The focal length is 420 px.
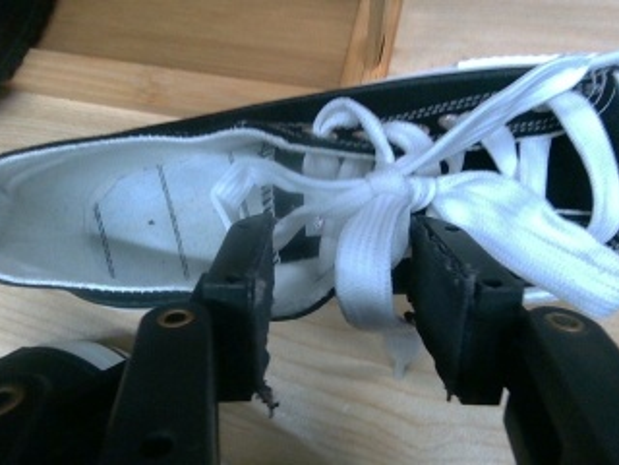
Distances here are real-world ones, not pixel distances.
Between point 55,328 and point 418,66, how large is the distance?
0.203m

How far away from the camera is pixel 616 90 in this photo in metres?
0.135

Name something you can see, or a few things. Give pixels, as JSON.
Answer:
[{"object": "tied laces", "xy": [395, 194]}]

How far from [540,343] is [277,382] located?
121mm

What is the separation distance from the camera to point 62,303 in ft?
0.605

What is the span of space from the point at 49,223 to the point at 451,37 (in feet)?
0.616

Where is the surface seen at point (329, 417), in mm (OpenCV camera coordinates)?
(8, 72, 163)

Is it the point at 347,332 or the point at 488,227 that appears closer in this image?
the point at 488,227

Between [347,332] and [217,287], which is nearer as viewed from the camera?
[217,287]

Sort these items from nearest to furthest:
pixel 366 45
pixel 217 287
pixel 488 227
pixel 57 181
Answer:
1. pixel 217 287
2. pixel 488 227
3. pixel 57 181
4. pixel 366 45

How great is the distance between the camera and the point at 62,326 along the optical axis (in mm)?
181

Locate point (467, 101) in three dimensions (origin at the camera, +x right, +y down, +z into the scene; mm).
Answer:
(41, -34, 110)

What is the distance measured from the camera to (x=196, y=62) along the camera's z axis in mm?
207

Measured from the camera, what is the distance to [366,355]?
0.167 metres

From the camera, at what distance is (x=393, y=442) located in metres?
0.159

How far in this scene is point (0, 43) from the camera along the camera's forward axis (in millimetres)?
199

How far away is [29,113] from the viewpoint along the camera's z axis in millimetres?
212

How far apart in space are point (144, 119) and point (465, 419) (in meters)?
0.193
